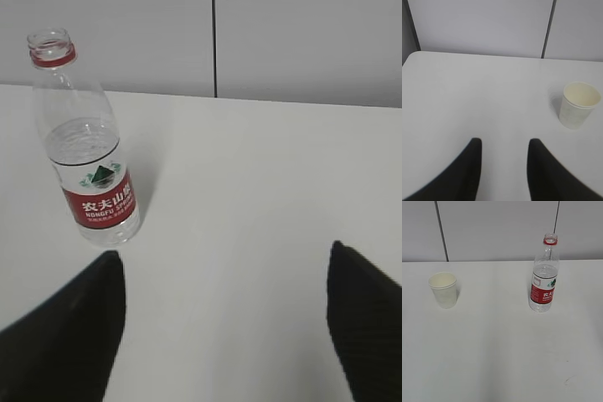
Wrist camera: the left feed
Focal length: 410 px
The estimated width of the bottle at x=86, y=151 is 0.06 meters.
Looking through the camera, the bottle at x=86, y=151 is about 0.35 meters away.
